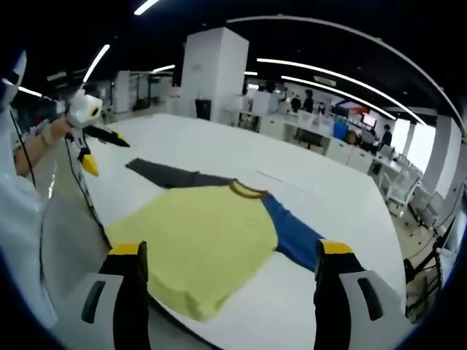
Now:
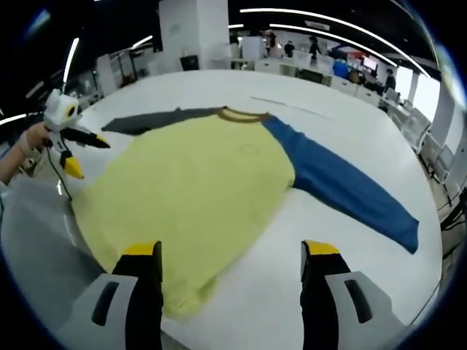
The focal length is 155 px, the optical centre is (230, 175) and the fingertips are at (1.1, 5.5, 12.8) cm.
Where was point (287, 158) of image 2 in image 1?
[275, 230]
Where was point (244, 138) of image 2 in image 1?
[247, 212]
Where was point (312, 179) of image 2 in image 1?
[289, 247]
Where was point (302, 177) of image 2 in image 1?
[282, 245]
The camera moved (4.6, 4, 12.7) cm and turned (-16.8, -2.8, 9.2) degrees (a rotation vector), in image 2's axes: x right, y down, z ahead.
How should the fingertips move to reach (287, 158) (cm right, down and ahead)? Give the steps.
In image 1: (275, 230)
Lens distortion: too large to triangulate
Depth ≈ 24.5 cm
Right of the camera ≈ 9.5 cm
Down from the camera ≈ -2.8 cm
Offset = (right, down, depth) - fingertips = (9.5, -2.8, 24.5) - (1.1, 5.5, 12.8) = (8.4, -8.3, 11.7) cm
Between the fingers? no
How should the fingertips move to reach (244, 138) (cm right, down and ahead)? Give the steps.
In image 1: (247, 212)
Lens distortion: too large to triangulate
Depth ≈ 29.2 cm
Right of the camera ≈ 2.7 cm
Down from the camera ≈ -7.2 cm
Offset = (right, down, depth) - fingertips = (2.7, -7.2, 29.2) - (1.1, 5.5, 12.8) = (1.6, -12.7, 16.4) cm
Between the fingers? no
